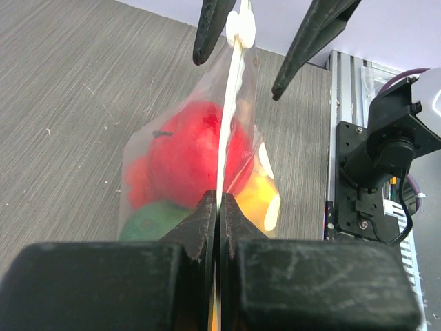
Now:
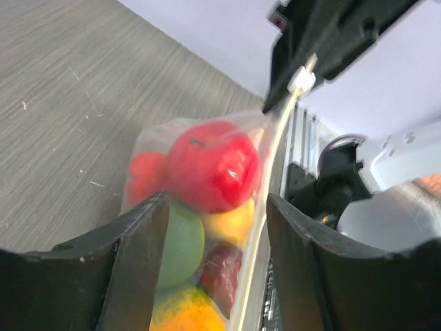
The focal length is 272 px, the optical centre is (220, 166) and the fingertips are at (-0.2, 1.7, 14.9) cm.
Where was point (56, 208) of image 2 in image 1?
[88, 223]
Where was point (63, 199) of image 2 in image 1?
[93, 213]
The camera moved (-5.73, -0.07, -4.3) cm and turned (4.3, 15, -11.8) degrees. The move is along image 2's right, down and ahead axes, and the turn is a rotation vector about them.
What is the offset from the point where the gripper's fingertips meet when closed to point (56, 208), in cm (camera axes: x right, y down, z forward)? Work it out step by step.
Match in image 1: (88, 223)
Lens distortion: small
Corrected for the turn = (88, 223) rotated by (-4.3, -15, 11.8) degrees = (-33, 215)
Disparity in x = -33 - 56 = -89 px
Pixels from centre = -33 - 220 = -253 px
Depth = (focal length * move right - pixels from centre * move ahead) / disparity = (272 * (-5.73) - (-253) * (-4.3)) / (-89) = (-1558.56 - 1087.9) / (-89) = -2646.46 / (-89) = 29.7 cm
Right of the camera: about -18.1 cm
Down from the camera: about 4.6 cm
From the fingertips = (right, down, depth) - fingertips = (-18.1, 4.6, 29.7) - (-0.2, 1.7, 14.9) = (-17.9, 2.9, 14.8) cm
Between the fingers? no
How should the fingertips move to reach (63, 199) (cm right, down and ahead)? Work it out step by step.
Match in image 1: (93, 213)
Lens distortion: small
Corrected for the turn = (93, 213) rotated by (-4.3, -15, 11.8) degrees = (-22, 204)
Disparity in x = -22 - 63 = -85 px
Pixels from centre = -22 - 220 = -242 px
Depth = (focal length * move right - pixels from centre * move ahead) / disparity = (272 * (-5.73) - (-242) * (-4.3)) / (-85) = (-1558.56 - 1040.6) / (-85) = -2599.16 / (-85) = 30.6 cm
Right of the camera: about -17.9 cm
Down from the camera: about 3.7 cm
From the fingertips = (right, down, depth) - fingertips = (-17.9, 3.7, 30.6) - (-0.2, 1.7, 14.9) = (-17.7, 2.0, 15.7) cm
Between the fingers? no
